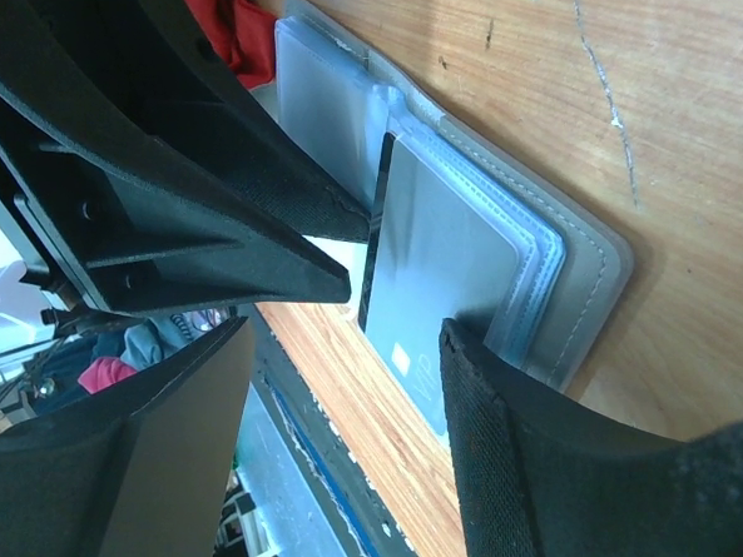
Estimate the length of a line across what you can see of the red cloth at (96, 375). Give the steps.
Physical size: about 8.2 cm
Edge pixels: (81, 383), (123, 362)
Size in the image = sqrt((123 - 81)^2 + (383 - 362)^2) = 47 px
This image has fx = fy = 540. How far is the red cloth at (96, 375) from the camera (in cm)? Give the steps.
Depth = focal length * physical size / size in the image = 540 * 8.2 / 47 = 94.2 cm
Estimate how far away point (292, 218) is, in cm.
18.9
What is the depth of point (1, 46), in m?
0.120
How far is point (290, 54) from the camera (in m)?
0.188
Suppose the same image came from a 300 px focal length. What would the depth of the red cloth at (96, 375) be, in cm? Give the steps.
Depth = focal length * physical size / size in the image = 300 * 8.2 / 47 = 52.3 cm
